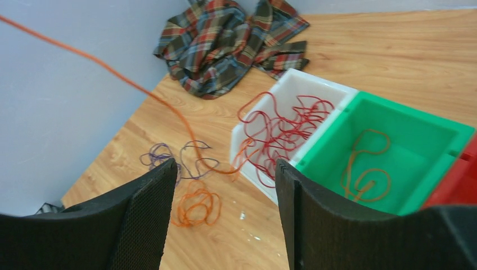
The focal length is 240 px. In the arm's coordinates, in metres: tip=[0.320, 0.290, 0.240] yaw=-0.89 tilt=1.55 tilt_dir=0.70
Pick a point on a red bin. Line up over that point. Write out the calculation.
Red bin: at (458, 174)
Spot straight below the gripper: (306, 249)
Offset right in the image ≈ 0.161 m
Offset up in the image ≈ 0.030 m
Image right, in the arm's axes = (cos(yaw), sin(yaw)) = (cos(-0.89), sin(-0.89)) = (0.629, -0.777)
Image up, in the arm's axes = (-sin(yaw), cos(yaw)) = (0.777, 0.629)
Move = offset right × image right + offset up × image up = 0.161 × (0.629, -0.777) + 0.030 × (0.777, 0.629) = (0.125, -0.106) m
Goal = tip + move = (0.320, 0.290) + (0.125, -0.106) = (0.445, 0.184) m
Distance to move = √(0.125² + (-0.106)²) = 0.164 m
Lined up before the move (within 0.02 m)? 0.164 ≥ 0.02, so no
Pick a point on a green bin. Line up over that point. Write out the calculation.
Green bin: at (427, 126)
Spot straight below the gripper: (306, 249)
Offset right in the image ≈ 0.163 m
Offset up in the image ≈ 0.092 m
Image right, in the arm's axes = (cos(yaw), sin(yaw)) = (cos(-0.89), sin(-0.89)) = (0.629, -0.777)
Image up, in the arm's axes = (-sin(yaw), cos(yaw)) = (0.777, 0.629)
Move = offset right × image right + offset up × image up = 0.163 × (0.629, -0.777) + 0.092 × (0.777, 0.629) = (0.174, -0.069) m
Goal = tip + move = (0.320, 0.290) + (0.174, -0.069) = (0.494, 0.221) m
Distance to move = √(0.174² + (-0.069)²) = 0.187 m
Lined up before the move (within 0.02 m)? 0.187 ≥ 0.02, so no
